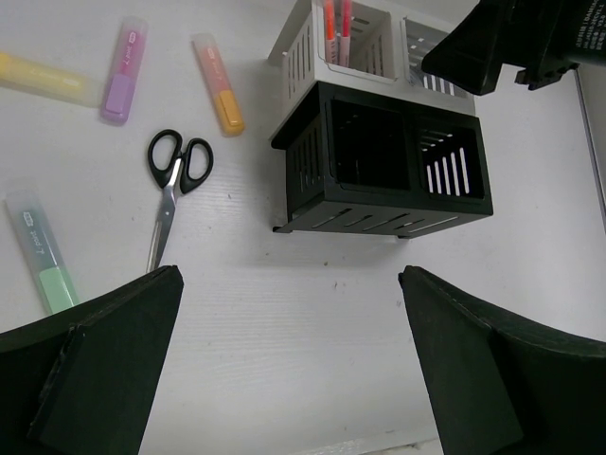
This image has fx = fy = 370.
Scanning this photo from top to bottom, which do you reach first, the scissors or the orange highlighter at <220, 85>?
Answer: The orange highlighter
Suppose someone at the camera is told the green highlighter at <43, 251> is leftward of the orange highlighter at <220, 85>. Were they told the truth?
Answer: Yes
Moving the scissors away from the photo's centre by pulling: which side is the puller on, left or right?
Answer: Left
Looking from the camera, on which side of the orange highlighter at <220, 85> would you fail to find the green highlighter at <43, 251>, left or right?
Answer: Right
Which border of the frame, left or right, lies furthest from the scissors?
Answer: Right
